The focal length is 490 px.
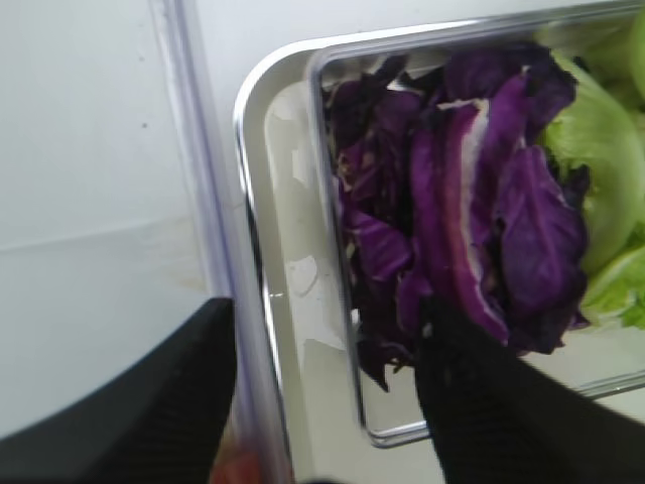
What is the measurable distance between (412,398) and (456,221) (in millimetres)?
95

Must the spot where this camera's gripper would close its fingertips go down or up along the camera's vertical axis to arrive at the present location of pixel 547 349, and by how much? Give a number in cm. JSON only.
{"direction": "down", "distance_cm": 2.2}

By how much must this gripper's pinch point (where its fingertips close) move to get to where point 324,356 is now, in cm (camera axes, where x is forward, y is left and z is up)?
(9.3, 0.1, -3.2)

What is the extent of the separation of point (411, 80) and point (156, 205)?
0.369ft

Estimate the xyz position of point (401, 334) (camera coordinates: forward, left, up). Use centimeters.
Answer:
(19.0, -3.0, -4.4)

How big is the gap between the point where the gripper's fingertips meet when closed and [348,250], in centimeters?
6.1

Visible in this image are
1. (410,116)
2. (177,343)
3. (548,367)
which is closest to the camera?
(177,343)

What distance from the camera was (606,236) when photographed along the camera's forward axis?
0.19 meters

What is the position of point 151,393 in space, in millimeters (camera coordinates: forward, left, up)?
(75, 26, -27)

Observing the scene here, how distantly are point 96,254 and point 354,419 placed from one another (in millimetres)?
130

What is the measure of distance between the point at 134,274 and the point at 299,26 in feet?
0.39

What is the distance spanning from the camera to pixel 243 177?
0.19 m

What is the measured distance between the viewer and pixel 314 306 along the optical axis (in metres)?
0.21

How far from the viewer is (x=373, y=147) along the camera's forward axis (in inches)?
6.99

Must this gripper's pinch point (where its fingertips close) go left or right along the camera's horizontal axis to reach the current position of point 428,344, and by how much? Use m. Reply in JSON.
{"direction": "right", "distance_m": 0.022}

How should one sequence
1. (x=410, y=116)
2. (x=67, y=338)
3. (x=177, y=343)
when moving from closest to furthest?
(x=177, y=343) < (x=410, y=116) < (x=67, y=338)

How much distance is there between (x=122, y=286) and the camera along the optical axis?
20.0 cm

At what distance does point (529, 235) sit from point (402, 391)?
3.55 inches

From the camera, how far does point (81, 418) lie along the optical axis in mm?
68

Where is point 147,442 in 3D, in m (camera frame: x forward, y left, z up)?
(0.064, 0.023, -0.029)

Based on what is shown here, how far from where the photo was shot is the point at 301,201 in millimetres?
202

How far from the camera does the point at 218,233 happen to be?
7.95 inches

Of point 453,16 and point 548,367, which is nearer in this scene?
point 453,16

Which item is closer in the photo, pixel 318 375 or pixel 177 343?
pixel 177 343

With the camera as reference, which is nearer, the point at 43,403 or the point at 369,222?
the point at 369,222

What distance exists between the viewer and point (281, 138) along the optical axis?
19.7 cm

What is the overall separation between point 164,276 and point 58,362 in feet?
0.18
